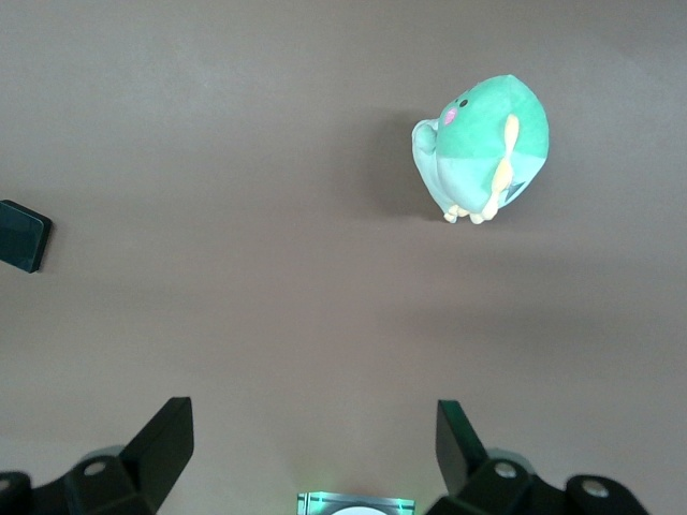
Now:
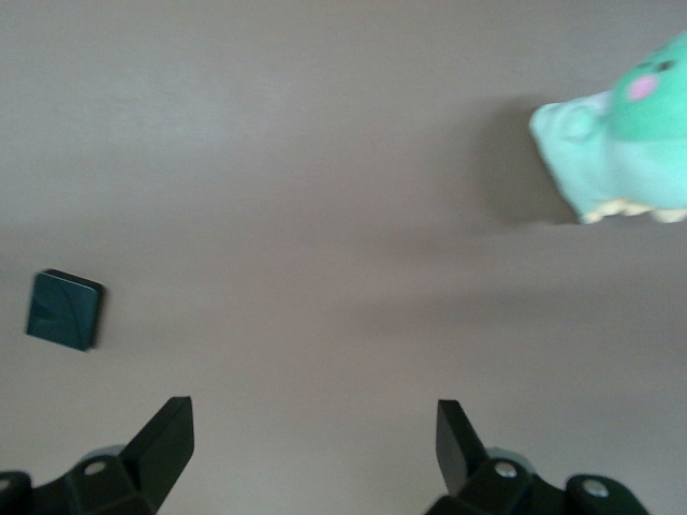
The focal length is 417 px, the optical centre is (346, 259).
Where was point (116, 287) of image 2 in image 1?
[61, 223]
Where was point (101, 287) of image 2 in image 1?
[49, 221]
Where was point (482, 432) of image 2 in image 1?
[353, 386]
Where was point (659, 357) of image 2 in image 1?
[504, 343]
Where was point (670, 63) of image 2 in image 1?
[466, 102]
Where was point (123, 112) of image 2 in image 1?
[81, 78]
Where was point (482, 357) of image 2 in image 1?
[357, 323]
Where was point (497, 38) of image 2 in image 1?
[391, 60]
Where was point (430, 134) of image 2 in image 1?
[330, 131]
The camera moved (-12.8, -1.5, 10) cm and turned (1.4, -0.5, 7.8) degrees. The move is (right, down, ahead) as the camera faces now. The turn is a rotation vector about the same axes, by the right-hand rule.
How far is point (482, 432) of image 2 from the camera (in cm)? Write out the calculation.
In image 1: (353, 386)
Lens distortion: small
With the camera's turn undone = (353, 386) rotated by (-1.4, 0.5, -7.8) degrees = (375, 395)
Parallax in x = 375 - 482 = -107 px
Pixels from centre = 375 - 346 = 29 px
Depth = (focal length · move right - pixels from centre · move ahead) / parallax = (417 · (-12.8) - 29 · 10) / (-107) = (-5337.6 - 290) / (-107) = -5627.6 / (-107) = 52.6 cm
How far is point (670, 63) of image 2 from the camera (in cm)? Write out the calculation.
In image 1: (466, 102)
Lens distortion: small
With the camera's turn undone = (466, 102) rotated by (-1.4, 0.5, -7.8) degrees = (447, 98)
Parallax in x = 447 - 670 = -223 px
Pixels from centre = 447 - 346 = 101 px
Depth = (focal length · move right - pixels from centre · move ahead) / parallax = (417 · (-12.8) - 101 · 10) / (-223) = (-5337.6 - 1010) / (-223) = -6347.6 / (-223) = 28.5 cm
